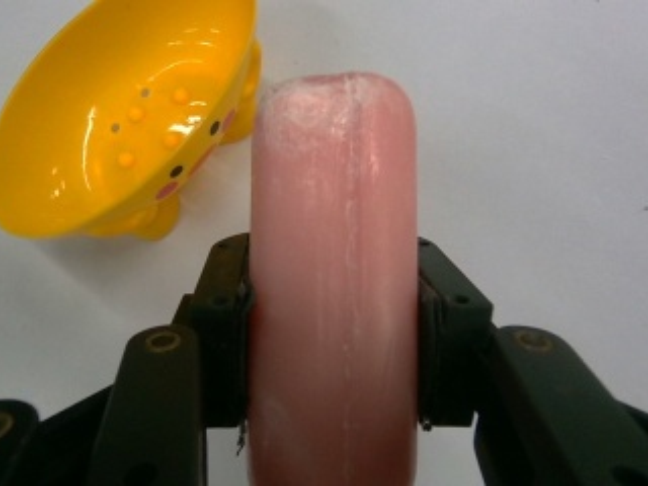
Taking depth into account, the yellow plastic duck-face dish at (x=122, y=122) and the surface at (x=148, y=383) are 6.2 inches apart.
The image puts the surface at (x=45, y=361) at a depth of 7.5 inches.
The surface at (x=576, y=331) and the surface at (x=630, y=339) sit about 0.8 inches from each other.
